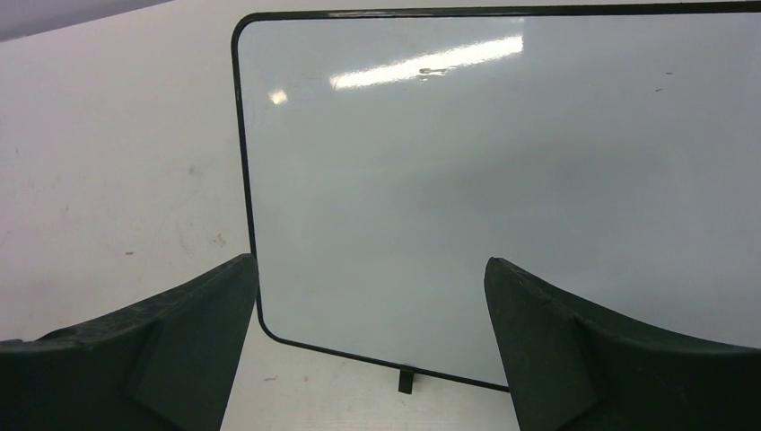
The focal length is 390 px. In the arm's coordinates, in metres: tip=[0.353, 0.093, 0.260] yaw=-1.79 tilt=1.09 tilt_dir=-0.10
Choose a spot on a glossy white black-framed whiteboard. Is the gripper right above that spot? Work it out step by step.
Glossy white black-framed whiteboard: pixel (529, 135)
Where the gripper would land: (422, 281)
Error right in the picture ≈ 0.083 m
Error up in the picture ≈ 0.096 m
Picture right, in the arm's axes = (cos(yaw), sin(yaw)) = (cos(-1.79), sin(-1.79)) = (-0.217, -0.976)
Picture up, in the arm's axes = (-sin(yaw), cos(yaw)) = (0.976, -0.217)
Move = error right * picture right + error up * picture up = 0.083 * (-0.217, -0.976) + 0.096 * (0.976, -0.217) = (0.076, -0.102) m
Target = tip + move = (0.353, 0.093) + (0.076, -0.102) = (0.429, -0.009) m
Distance to move = sqrt(0.076^2 + (-0.102)^2) = 0.127 m
Lined up (within 0.02 m)? 0.127 >= 0.02, so no
